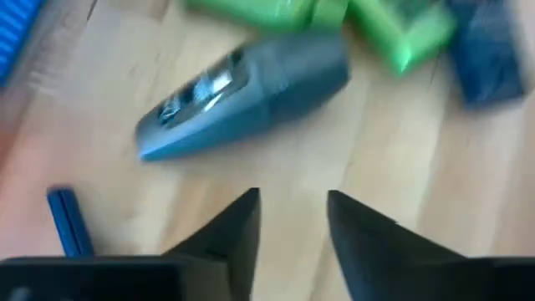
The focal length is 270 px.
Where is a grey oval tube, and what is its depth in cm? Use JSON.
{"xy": [242, 95], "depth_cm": 11.8}
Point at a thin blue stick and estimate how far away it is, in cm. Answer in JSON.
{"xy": [68, 221], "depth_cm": 14.5}
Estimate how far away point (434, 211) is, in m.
0.15
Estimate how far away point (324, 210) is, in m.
0.15
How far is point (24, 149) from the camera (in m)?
0.15
